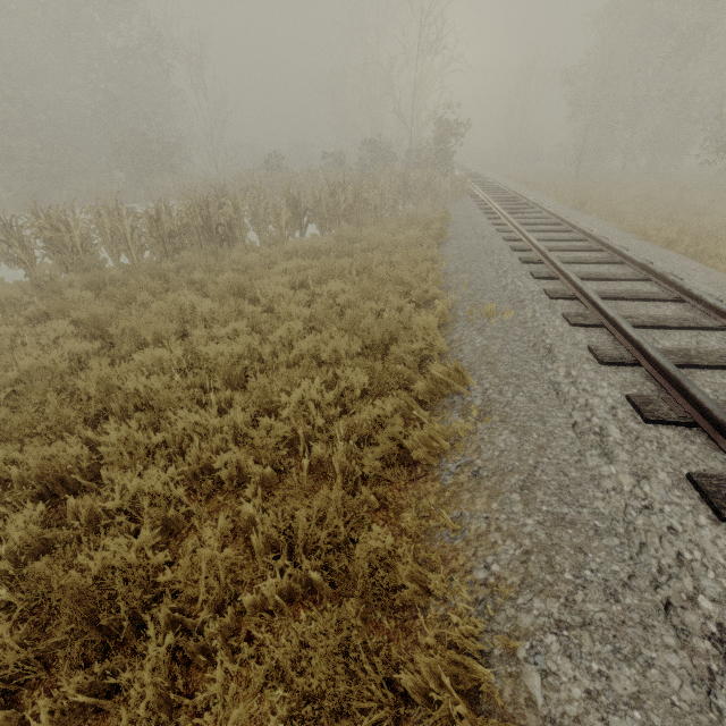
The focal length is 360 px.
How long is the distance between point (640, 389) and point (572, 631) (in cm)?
272

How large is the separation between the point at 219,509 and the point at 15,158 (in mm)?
30629

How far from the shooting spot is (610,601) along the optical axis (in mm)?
2225

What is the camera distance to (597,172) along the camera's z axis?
2694cm

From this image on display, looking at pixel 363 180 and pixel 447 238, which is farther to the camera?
pixel 363 180

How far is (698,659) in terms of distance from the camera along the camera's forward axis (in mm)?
1954

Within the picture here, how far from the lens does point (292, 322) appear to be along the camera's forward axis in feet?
18.3

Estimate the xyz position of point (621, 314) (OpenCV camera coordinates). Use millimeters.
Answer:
(3738, -698, 5258)

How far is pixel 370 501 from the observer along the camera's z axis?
133 inches

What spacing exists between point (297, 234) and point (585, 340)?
1257 centimetres

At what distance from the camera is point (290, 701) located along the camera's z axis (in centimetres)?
213

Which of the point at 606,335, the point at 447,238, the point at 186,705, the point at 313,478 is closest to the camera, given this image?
the point at 186,705

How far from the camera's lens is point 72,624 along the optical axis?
2354 mm

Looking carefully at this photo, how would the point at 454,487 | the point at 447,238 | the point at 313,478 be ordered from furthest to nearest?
the point at 447,238
the point at 313,478
the point at 454,487

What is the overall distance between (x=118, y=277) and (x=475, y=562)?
9.55 m

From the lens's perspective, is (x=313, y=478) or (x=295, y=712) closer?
(x=295, y=712)

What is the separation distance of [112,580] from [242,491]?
4.06ft

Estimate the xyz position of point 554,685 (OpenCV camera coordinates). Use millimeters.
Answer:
(1007, 1700, 1912)

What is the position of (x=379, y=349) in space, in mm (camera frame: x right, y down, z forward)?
(255, -202, 5621)

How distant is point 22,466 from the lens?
12.2ft

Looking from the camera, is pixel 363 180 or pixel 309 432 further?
pixel 363 180

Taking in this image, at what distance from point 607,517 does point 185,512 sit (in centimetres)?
361

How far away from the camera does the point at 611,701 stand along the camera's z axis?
183cm
